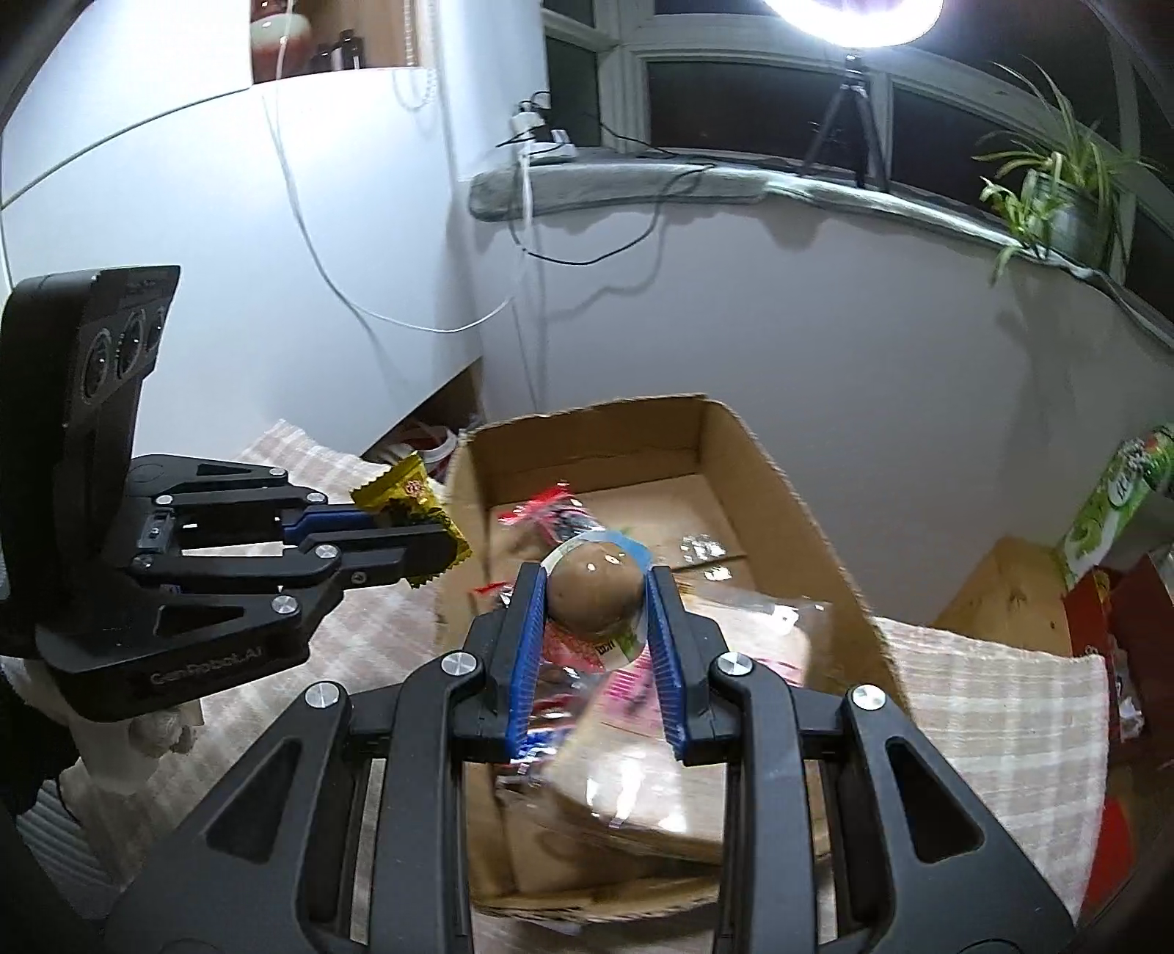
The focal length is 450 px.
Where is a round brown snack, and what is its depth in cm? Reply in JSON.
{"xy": [596, 584], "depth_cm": 11.2}
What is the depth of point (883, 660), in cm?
14.0
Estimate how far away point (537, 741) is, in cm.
15.9
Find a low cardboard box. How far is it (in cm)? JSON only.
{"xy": [674, 472], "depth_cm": 31.1}
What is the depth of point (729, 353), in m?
0.57
